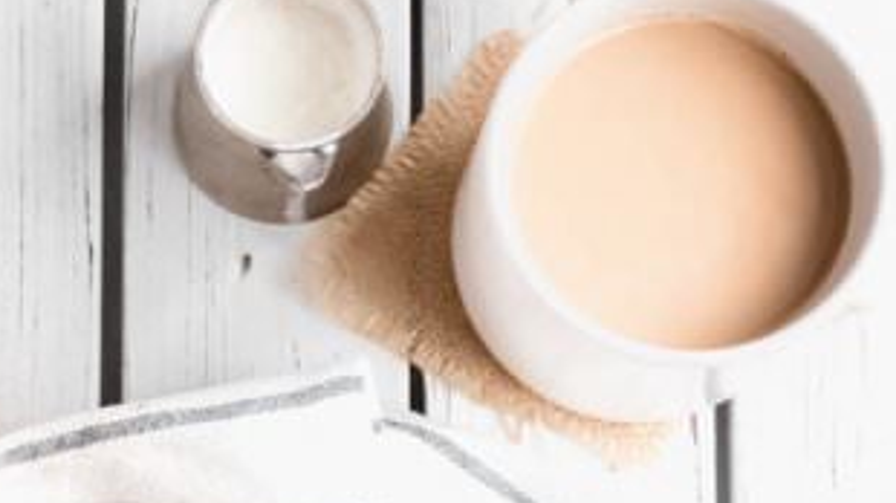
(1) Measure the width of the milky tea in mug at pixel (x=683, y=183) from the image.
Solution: About 81 millimetres.
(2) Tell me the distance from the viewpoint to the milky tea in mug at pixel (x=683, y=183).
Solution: About 891 millimetres.
